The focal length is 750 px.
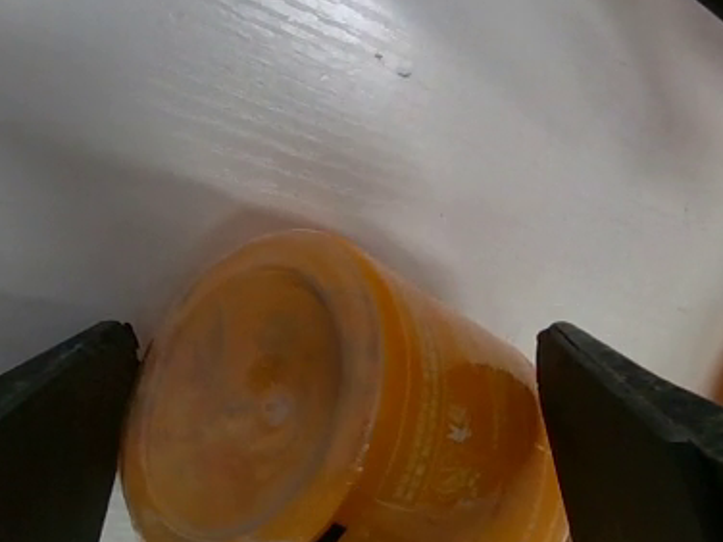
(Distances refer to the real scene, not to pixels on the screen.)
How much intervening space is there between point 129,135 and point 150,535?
0.069 metres

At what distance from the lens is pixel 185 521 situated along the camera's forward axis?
0.389ft

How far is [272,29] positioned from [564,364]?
0.265ft

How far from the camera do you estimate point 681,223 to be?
213 millimetres

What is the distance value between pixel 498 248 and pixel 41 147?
0.350ft

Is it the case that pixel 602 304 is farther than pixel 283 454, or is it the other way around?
pixel 602 304

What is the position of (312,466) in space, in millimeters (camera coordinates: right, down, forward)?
(-7, 28, 109)

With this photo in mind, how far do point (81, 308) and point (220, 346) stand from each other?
0.032 meters

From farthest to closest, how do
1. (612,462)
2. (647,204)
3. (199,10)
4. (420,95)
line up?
(647,204) → (420,95) → (199,10) → (612,462)

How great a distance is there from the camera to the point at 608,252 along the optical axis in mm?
204

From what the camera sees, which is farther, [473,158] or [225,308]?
[473,158]

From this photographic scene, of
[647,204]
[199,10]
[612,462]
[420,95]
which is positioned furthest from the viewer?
[647,204]

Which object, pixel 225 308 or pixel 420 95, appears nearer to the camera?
pixel 225 308

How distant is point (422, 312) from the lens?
0.412ft

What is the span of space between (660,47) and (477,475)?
121 millimetres

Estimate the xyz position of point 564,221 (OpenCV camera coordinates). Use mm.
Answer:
(52, -13, 193)

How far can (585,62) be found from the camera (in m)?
0.175

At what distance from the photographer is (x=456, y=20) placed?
0.513ft

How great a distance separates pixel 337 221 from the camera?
162 millimetres

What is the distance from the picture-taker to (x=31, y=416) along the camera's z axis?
0.106 metres

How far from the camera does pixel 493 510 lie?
0.412 feet

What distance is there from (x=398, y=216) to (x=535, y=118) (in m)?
0.041

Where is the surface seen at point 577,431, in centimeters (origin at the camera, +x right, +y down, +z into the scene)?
(3.6, 2.6, 12.5)
